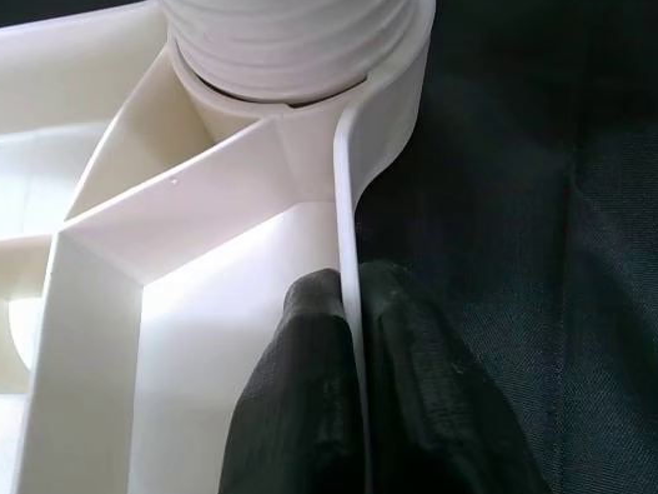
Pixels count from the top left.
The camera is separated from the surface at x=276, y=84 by 0.107m.
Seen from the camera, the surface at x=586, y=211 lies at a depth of 0.133m.
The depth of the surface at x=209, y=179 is 0.121m.
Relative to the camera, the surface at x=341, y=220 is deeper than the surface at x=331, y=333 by 0.026m.
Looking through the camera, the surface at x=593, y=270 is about 0.124m away.
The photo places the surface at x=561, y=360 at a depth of 0.114m.
